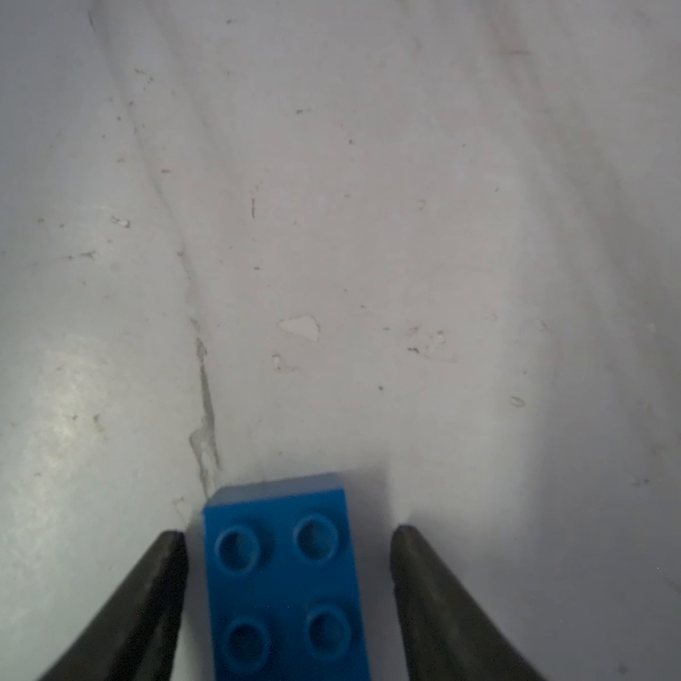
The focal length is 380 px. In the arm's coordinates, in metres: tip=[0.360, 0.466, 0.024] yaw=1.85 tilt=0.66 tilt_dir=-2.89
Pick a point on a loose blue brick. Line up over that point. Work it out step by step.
Loose blue brick: at (285, 583)
Where the gripper would land: (286, 551)
Gap right in the image: about -0.001 m
Gap up in the image: about -0.002 m
Image right, in the arm's axes = (cos(yaw), sin(yaw)) = (cos(1.85), sin(1.85)) = (-0.276, 0.961)
Image up, in the arm's axes = (-sin(yaw), cos(yaw)) = (-0.961, -0.276)
Move = gap right * image right + gap up * image up = -0.001 * (-0.276, 0.961) + (-0.002) * (-0.961, -0.276) = (0.002, 0.000) m
New position = tip + move = (0.360, 0.466) + (0.002, 0.000) = (0.362, 0.466) m
Length of the move = sqrt(0.002^2 + 0.000^2) = 0.002 m
Lined up before the move (within 0.02 m)? 0.002 < 0.02, so yes
